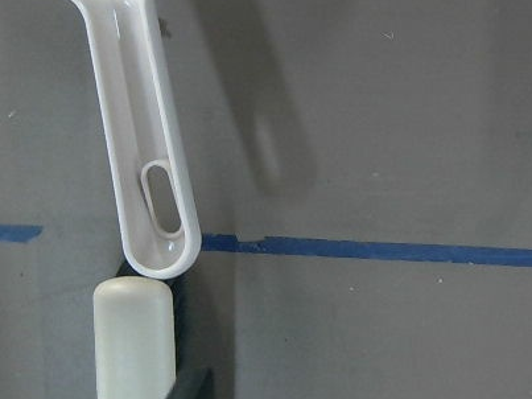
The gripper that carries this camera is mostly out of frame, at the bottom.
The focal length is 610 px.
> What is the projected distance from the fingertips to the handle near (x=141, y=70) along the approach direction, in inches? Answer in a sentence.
Along the tool axis, the handle near (x=141, y=70) sits beyond the tool tip by 4.5 in.
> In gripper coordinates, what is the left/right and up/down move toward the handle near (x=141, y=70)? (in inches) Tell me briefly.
Go 4.1 in left and 3.4 in up.
